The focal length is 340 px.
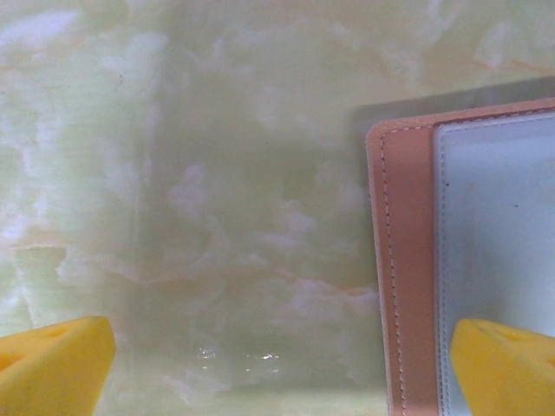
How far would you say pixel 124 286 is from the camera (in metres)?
0.101

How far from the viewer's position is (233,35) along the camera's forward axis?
0.305 ft

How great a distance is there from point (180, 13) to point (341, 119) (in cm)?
5.3

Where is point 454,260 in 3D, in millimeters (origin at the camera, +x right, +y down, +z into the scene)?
(47, 14, 91)

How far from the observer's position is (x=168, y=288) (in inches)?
3.98

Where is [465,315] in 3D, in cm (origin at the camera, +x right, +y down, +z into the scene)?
(5.2, 3.0, 9.4)

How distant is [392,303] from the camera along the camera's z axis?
0.322 ft

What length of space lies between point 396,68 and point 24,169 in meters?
0.110

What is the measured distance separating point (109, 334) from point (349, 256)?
70 mm

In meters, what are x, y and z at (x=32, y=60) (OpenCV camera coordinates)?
(-0.069, -0.041, 0.095)

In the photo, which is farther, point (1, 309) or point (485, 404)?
point (1, 309)

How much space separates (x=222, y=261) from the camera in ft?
0.327

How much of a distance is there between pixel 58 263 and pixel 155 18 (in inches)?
3.00

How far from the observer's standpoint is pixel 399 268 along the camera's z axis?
9.4 centimetres

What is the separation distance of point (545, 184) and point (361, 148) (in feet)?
0.154

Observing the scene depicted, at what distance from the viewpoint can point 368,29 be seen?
9.2 centimetres

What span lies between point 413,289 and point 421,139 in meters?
0.041

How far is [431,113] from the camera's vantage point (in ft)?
0.308

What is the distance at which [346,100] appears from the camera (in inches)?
3.71
